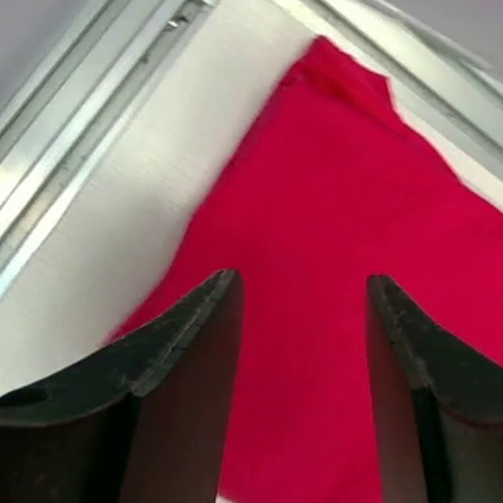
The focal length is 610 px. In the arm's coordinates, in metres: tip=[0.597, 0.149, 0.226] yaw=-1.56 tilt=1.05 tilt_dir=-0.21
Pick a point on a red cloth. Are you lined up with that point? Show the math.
Red cloth: pixel (330, 197)
Where the gripper would land, going straight down: (190, 286)
Error right in the picture: about 0.071 m
Error up in the picture: about 0.049 m
Picture right, in the arm's axes = (cos(yaw), sin(yaw)) = (cos(-1.56), sin(-1.56)) = (0.011, -1.000)
Picture up, in the arm's axes = (-sin(yaw), cos(yaw)) = (1.000, 0.011)
Move = error right * picture right + error up * picture up = 0.071 * (0.011, -1.000) + 0.049 * (1.000, 0.011) = (0.050, -0.070) m
Target = tip + move = (0.597, 0.149) + (0.050, -0.070) = (0.647, 0.079) m
Length of the move = sqrt(0.050^2 + (-0.070)^2) = 0.086 m
Lined up (within 0.02 m)? 0.086 >= 0.02, so no
